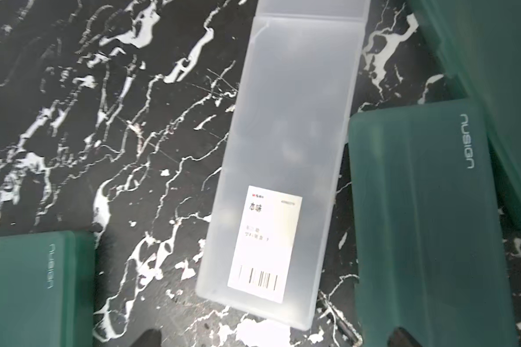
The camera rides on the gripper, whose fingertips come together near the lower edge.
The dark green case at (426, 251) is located 9.3 centimetres from the end effector's fingertips.
